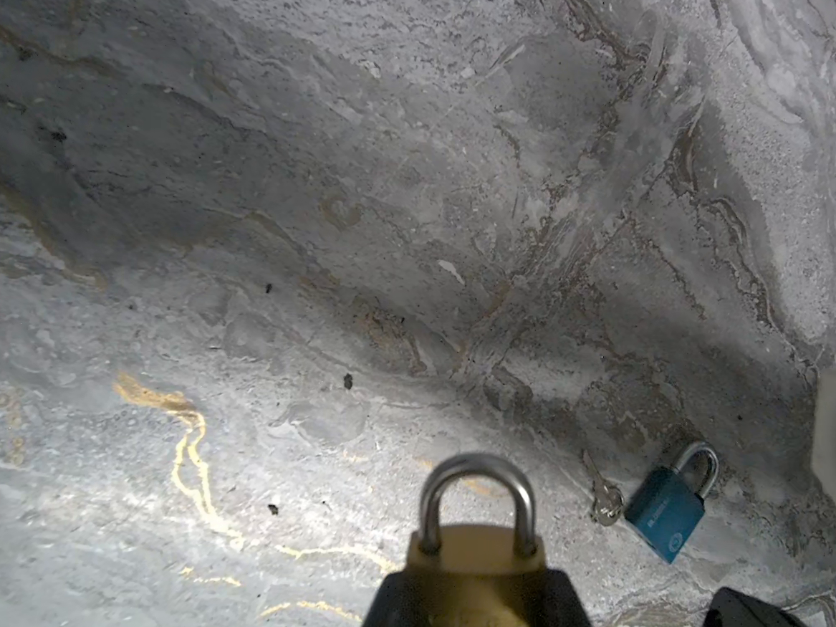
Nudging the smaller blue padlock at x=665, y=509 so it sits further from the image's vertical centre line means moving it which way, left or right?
right
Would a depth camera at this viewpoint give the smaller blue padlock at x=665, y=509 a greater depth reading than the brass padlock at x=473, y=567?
yes
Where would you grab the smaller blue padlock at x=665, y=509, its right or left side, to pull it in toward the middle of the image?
left
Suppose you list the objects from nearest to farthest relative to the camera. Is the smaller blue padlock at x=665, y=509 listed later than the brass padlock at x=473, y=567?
yes
